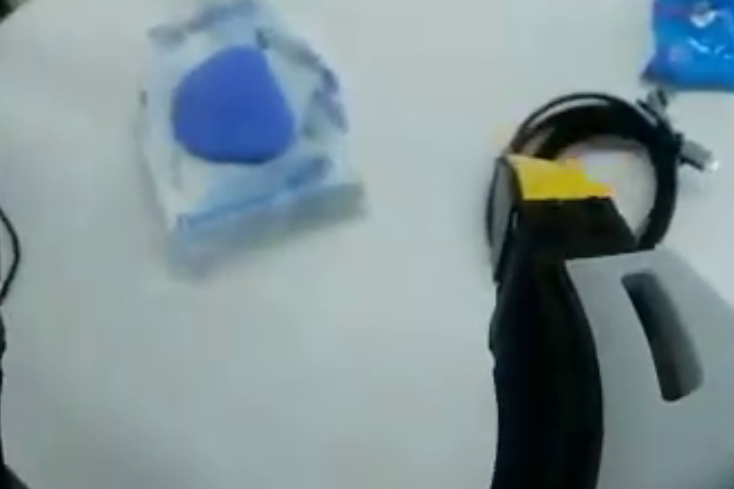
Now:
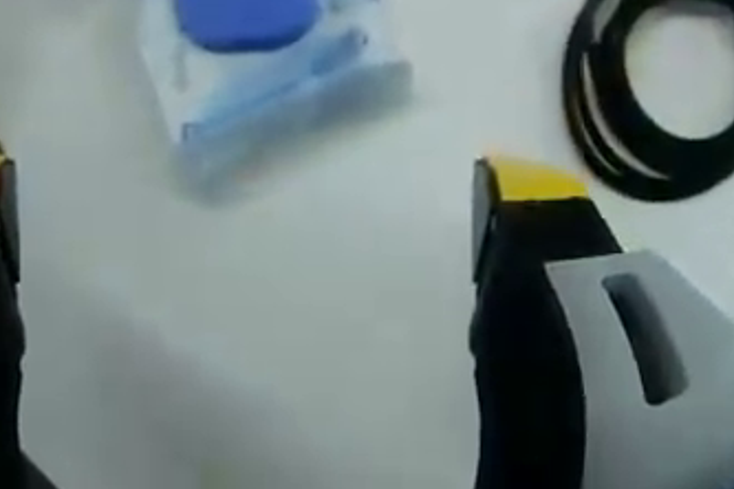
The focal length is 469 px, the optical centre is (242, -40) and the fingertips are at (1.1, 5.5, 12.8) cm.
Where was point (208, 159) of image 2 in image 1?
[196, 251]
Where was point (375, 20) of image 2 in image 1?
[340, 149]
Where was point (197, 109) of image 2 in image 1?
[190, 205]
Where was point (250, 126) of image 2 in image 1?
[233, 227]
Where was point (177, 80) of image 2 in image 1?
[174, 180]
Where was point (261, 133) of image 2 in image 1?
[242, 234]
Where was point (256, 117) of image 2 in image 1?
[239, 220]
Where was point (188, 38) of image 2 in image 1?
[183, 146]
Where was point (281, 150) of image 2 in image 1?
[256, 245]
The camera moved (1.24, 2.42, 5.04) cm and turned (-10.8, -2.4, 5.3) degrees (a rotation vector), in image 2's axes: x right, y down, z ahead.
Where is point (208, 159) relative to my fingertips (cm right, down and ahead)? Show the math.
In image 1: (196, 251)
Lens distortion: large, but it mostly cancels out here
With the camera's turn undone = (196, 251) rotated by (10.8, 2.4, -5.3) degrees = (240, 142)
Disparity in x = 240 - 208 = 32 px
Pixels from centre = 240 - 242 = -2 px
Depth = (focal length * move right - pixels from centre * move ahead) / disparity = (469 * 1.24 - (-2) * 5.04) / 32 = (581.56 - (-10.08)) / 32 = 591.64 / 32 = 18.5 cm
Right of the camera: about -1.5 cm
Down from the camera: about 8.4 cm
Offset = (right, down, depth) - fingertips = (-1.5, 8.4, 18.5) - (1.1, 5.5, 12.8) = (-2.6, 2.9, 5.7) cm
Would the fingertips close on that exact spot? no
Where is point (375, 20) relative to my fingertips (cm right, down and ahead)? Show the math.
In image 1: (340, 149)
Lens distortion: too large to triangulate
Depth: about 19.1 cm
Right of the camera: about 5.6 cm
Down from the camera: about 2.5 cm
Offset = (right, down, depth) - fingertips = (5.6, 2.5, 19.1) - (1.1, 5.5, 12.8) = (4.5, -3.0, 6.3) cm
Would the fingertips close on that exact spot? no
